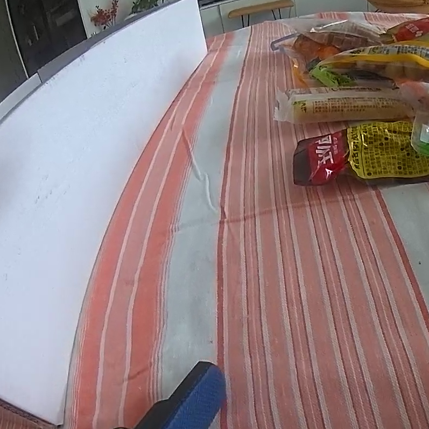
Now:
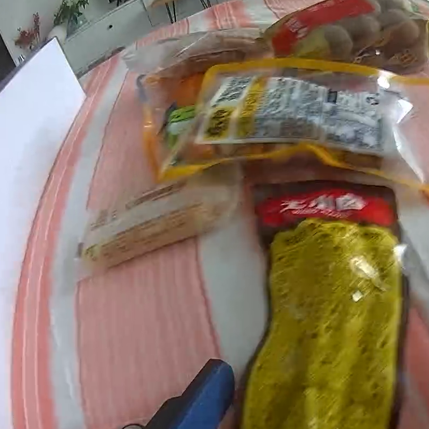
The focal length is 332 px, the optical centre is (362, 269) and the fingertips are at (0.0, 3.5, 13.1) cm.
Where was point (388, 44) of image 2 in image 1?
out of view
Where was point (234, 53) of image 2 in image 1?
[361, 39]
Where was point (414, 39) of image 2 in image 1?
out of view
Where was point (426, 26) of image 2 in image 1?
out of view
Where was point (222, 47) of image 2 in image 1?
[354, 32]
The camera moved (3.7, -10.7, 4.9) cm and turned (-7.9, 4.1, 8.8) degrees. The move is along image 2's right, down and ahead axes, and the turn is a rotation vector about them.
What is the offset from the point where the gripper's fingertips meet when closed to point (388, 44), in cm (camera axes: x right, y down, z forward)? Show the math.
Same point in image 1: out of view, so can't triangulate
Depth ≈ 17.3 cm
Right of the camera ≈ 1.7 cm
Down from the camera ≈ -14.0 cm
From the fingertips = (right, down, depth) − fingertips = (1.7, -14.0, 17.3) − (0.0, 3.5, 13.1) = (1.7, -17.5, 4.2) cm
Would closing now pinch that exact spot? no
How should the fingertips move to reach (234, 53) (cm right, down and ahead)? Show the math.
Same point in image 1: (361, 39)
Lens distortion: too large to triangulate
Depth ≈ 19.7 cm
Right of the camera ≈ -9.6 cm
Down from the camera ≈ -16.2 cm
From the fingertips = (right, down, depth) − fingertips = (-9.6, -16.2, 19.7) − (0.0, 3.5, 13.1) = (-9.6, -19.7, 6.6) cm
Would closing now pinch that exact spot? no
